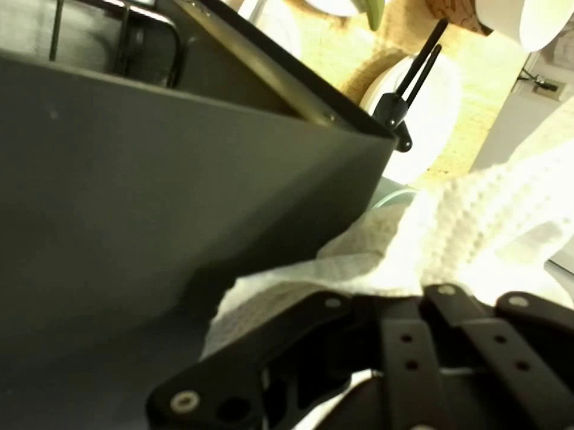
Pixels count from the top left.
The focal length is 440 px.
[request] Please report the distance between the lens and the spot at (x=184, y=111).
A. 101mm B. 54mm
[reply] A.
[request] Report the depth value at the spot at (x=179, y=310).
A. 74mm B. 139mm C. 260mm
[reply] B.
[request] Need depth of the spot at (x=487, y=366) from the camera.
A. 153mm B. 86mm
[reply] B.
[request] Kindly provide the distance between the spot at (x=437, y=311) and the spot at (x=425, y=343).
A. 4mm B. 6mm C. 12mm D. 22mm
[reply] D.
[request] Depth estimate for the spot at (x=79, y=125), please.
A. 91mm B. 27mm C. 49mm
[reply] A.
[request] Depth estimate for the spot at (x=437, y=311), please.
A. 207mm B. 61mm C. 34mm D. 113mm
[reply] D.
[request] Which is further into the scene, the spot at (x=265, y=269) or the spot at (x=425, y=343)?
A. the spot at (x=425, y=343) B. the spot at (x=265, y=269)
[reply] B.
